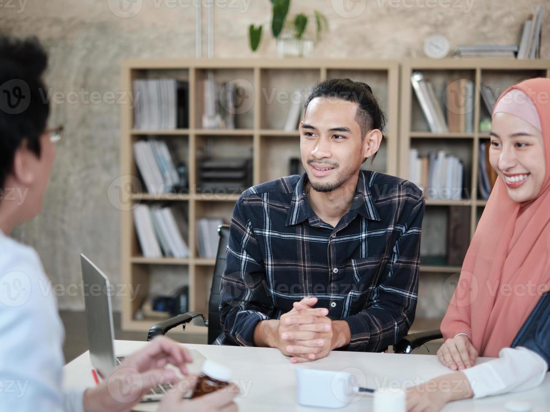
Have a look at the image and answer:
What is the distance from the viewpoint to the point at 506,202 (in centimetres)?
169

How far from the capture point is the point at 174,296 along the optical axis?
158 inches

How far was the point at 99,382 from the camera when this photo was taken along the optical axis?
4.23 feet

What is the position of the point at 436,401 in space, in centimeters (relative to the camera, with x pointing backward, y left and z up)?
(-117, -34, -41)

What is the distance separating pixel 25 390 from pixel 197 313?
1477mm

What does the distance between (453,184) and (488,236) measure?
2097mm

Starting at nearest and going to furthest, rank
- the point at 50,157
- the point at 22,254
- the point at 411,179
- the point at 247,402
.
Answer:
the point at 22,254
the point at 50,157
the point at 247,402
the point at 411,179

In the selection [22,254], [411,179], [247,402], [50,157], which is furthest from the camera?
[411,179]

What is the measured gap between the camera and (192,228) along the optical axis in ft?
12.4

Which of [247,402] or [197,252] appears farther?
[197,252]

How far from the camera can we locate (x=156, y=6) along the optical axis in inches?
161

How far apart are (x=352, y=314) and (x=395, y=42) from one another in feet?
8.70

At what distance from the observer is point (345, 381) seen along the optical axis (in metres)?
1.14

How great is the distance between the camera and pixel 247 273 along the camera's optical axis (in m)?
1.91

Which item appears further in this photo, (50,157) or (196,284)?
(196,284)

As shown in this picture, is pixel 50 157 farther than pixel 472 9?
No

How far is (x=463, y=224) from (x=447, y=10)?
1518 millimetres

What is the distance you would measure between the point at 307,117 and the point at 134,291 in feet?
7.95

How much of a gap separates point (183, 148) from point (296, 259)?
2423 mm

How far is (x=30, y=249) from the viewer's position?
30.2 inches

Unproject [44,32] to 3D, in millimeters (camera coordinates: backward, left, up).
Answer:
(-4183, 1760, 1325)

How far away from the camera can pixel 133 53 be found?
4.13 metres

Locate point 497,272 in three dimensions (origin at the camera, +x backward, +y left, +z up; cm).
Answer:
(-161, -65, -19)
